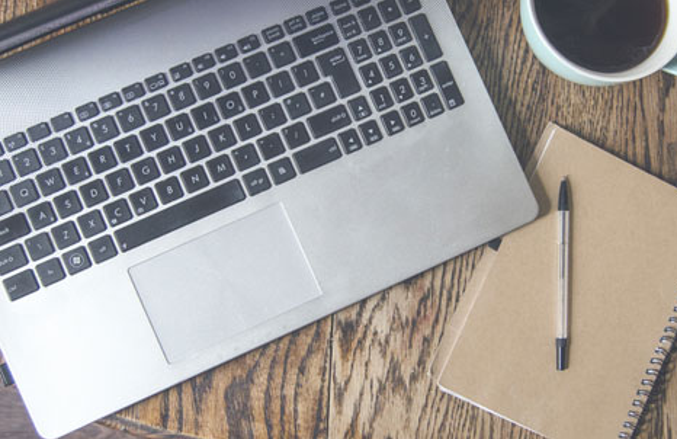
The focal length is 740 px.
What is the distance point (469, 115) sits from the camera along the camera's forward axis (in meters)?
0.62

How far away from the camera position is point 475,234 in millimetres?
625

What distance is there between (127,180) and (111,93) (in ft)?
0.25

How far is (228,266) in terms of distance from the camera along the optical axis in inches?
24.3

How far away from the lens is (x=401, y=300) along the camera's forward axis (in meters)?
0.65

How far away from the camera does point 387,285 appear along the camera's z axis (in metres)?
0.62

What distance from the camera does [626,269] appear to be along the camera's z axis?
643 millimetres

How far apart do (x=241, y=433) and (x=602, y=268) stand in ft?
1.13

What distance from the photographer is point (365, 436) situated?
65cm

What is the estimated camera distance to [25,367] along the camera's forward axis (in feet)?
1.99

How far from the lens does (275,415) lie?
0.65 meters

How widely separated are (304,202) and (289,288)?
2.9 inches

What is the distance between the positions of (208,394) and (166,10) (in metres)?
0.33

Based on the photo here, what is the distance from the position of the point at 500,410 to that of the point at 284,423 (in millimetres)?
187

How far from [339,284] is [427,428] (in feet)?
0.49

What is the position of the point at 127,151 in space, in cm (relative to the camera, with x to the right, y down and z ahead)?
(-18, -6, 61)

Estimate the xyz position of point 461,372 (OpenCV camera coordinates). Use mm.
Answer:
(106, 131, 637)

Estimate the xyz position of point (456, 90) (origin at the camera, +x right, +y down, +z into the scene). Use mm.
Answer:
(101, -109, 621)
